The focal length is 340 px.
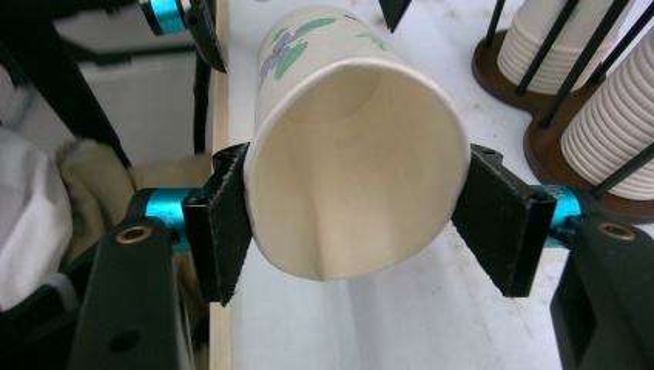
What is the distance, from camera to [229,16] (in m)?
0.377

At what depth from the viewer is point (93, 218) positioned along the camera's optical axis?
1.004 feet

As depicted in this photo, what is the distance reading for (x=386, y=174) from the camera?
0.383 ft

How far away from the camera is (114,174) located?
0.357m

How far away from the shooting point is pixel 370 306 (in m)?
0.196

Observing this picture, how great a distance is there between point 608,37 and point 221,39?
33.2cm

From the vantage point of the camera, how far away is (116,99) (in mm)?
1473

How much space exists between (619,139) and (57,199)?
0.402 metres

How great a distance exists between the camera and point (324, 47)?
0.271 ft

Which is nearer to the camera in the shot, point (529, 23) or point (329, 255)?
point (329, 255)

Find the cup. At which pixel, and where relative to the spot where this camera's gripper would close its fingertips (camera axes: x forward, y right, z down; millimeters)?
(355, 154), offset (17, 2, -20)

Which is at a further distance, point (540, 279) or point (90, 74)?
point (90, 74)

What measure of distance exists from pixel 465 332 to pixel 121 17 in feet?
7.479

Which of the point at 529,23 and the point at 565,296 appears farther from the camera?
the point at 529,23

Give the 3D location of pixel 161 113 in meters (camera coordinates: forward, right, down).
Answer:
(1.407, -0.694, -0.306)

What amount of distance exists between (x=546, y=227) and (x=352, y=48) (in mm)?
59

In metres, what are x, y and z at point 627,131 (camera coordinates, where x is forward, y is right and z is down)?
(0.188, 0.170, -0.031)

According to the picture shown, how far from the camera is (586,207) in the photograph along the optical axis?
0.073m
